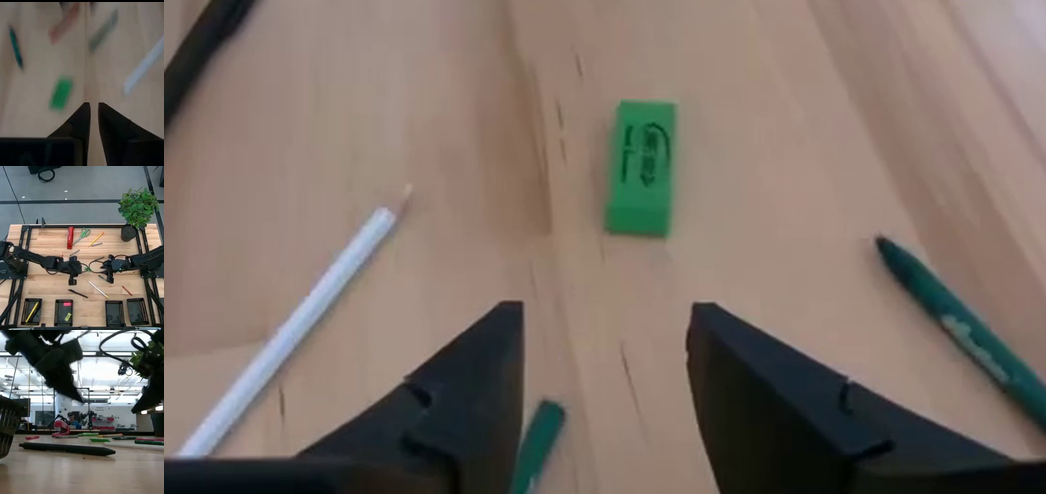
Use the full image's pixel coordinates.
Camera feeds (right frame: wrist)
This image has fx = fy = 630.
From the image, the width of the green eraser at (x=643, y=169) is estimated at two centimetres.
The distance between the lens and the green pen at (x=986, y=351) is seventeen centimetres.
